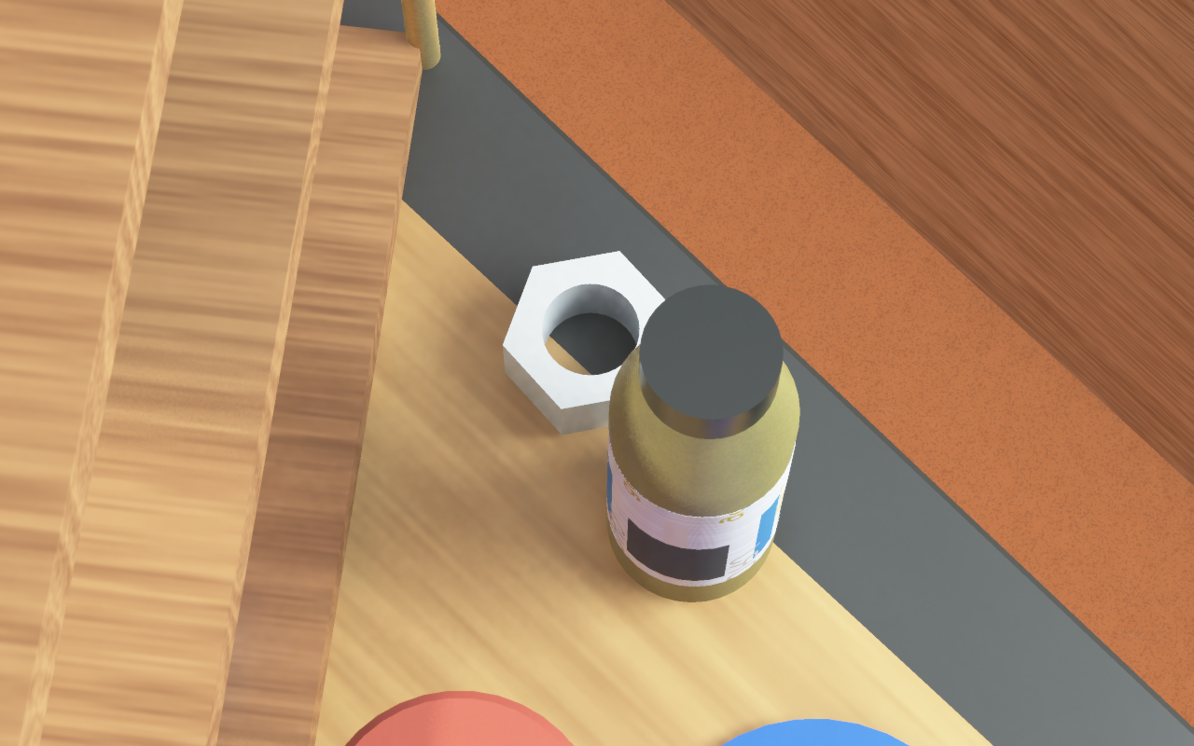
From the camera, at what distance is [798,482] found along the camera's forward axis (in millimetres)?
698

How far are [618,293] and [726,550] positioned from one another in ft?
0.265

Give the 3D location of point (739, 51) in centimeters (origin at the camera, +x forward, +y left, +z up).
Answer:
(160.7, -8.2, 18.6)

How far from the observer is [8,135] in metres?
0.393

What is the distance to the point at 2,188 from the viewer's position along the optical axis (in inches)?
15.38

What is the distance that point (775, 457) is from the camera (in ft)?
1.988

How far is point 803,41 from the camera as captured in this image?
1.524 meters

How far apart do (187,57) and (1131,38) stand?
29.67 inches

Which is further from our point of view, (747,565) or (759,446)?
(747,565)

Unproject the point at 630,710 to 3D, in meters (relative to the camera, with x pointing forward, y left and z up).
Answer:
(0.678, -0.008, -0.082)

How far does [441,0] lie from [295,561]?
39.35 inches

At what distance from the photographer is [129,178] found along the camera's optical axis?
39.1 centimetres

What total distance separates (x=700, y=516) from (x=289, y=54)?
140mm

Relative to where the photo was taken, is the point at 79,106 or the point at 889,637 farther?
the point at 889,637

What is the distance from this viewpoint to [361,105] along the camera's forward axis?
0.719 meters

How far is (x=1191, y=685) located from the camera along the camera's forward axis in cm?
150.2

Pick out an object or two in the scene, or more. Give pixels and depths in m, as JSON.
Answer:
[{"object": "bottle", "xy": [700, 445], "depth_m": 0.591}]
